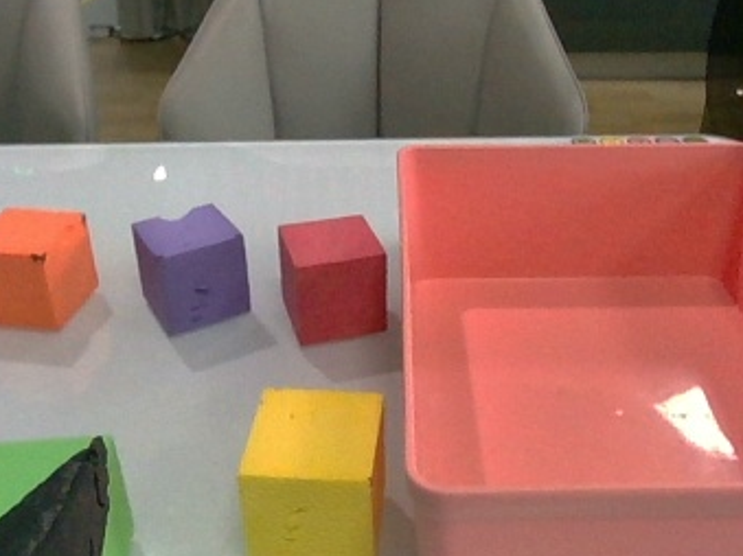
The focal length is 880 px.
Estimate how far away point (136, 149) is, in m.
0.86
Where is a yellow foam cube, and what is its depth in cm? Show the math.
Position in the image: (314, 452)
Edges: (239, 477), (381, 485)
Apparent size = sqrt((381 - 239)^2 + (485 - 477)^2) = 142 px
Physical size: about 6.2 cm
Depth = focal length * physical size / apparent size = 880 * 6.2 / 142 = 38.4 cm
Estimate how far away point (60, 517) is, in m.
0.09
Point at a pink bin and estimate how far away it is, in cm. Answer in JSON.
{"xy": [652, 342], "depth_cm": 56.5}
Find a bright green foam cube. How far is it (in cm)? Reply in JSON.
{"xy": [7, 471], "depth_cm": 38.1}
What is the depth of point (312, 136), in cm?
107.6
